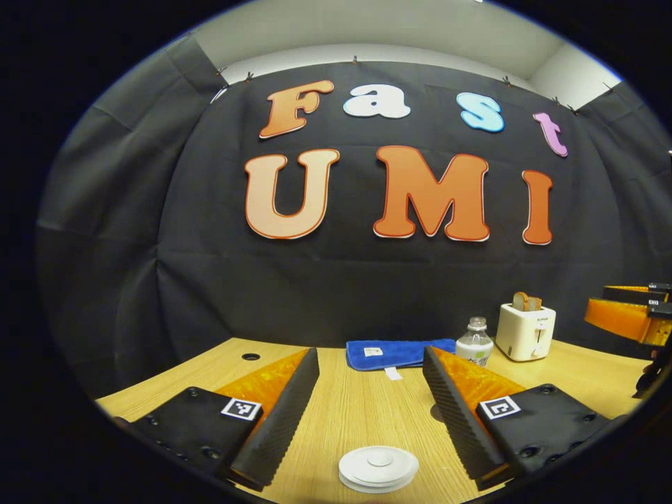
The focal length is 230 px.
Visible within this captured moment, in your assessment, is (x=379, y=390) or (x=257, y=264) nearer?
(x=379, y=390)

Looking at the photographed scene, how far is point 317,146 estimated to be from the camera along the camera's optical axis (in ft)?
2.09

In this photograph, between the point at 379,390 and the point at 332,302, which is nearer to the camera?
the point at 379,390

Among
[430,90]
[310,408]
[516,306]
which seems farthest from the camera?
[430,90]

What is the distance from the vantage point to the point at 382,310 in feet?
2.05

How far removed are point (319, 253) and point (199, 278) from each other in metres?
0.42

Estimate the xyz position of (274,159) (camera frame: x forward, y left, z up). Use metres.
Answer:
(0.644, 0.207, 0.333)

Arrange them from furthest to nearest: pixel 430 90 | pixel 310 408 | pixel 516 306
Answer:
1. pixel 430 90
2. pixel 516 306
3. pixel 310 408

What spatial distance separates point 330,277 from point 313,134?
0.52 meters

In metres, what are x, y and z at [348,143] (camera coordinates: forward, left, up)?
(0.626, -0.029, 0.386)

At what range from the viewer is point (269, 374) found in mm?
107

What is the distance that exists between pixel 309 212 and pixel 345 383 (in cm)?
52.4

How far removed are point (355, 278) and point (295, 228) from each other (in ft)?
0.80

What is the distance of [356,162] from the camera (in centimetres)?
62.4

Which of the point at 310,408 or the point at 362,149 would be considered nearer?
the point at 310,408

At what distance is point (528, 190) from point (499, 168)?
0.13 metres

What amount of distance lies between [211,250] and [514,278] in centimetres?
95.1

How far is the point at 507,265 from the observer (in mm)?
513

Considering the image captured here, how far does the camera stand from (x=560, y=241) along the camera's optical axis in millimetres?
446

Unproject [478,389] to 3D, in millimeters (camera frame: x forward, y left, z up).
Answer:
(64, -58, -68)

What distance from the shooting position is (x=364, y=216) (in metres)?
0.62

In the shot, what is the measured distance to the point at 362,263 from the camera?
0.63 m

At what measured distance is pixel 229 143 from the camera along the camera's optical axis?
66.5cm
